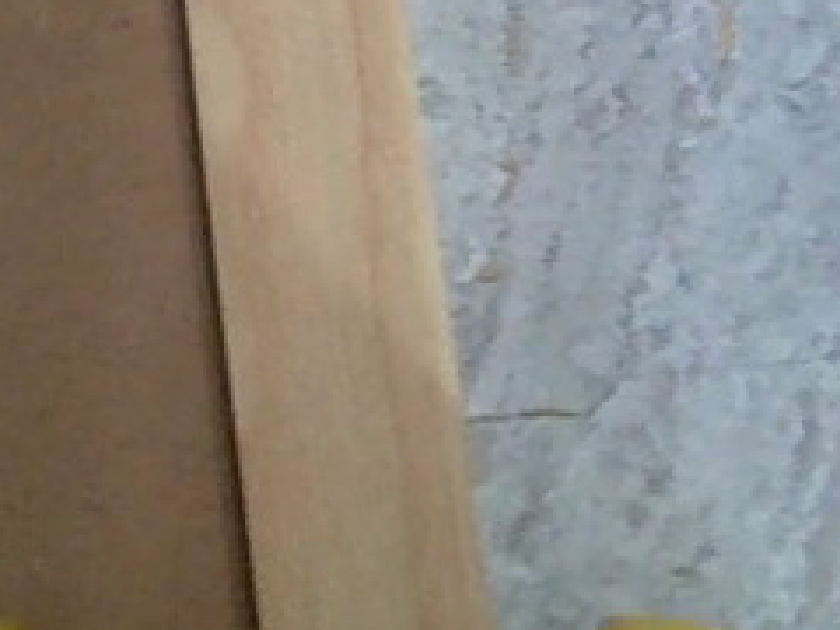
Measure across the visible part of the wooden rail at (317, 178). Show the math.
True span: about 1.6 cm
Edges: (209, 193), (424, 165)
Apparent span = sqrt((424 - 209)^2 + (193 - 165)^2) = 217 px
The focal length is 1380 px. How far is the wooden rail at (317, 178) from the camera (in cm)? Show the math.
Distance = focal length * true span / apparent span = 1380 * 1.6 / 217 = 10.2 cm
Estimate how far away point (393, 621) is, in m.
0.097
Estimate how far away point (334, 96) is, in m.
0.103
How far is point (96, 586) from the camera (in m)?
0.104
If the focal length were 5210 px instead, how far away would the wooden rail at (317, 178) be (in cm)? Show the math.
Distance = focal length * true span / apparent span = 5210 * 1.6 / 217 = 38.4 cm
